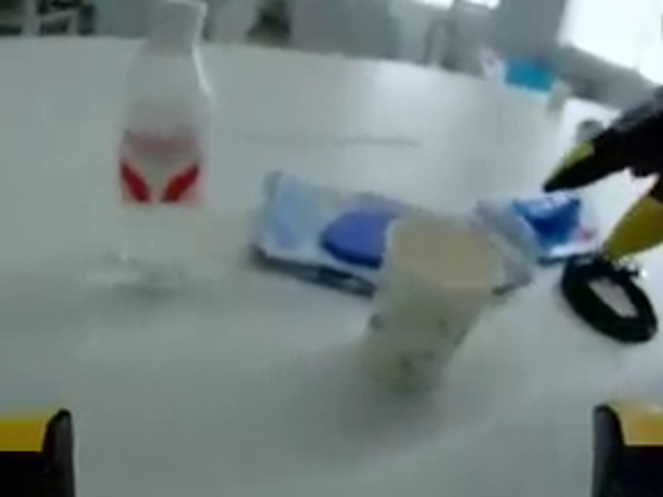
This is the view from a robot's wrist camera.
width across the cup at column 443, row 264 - 6 centimeters.
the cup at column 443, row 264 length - 10 centimeters.
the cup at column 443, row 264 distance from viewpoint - 25 centimeters.
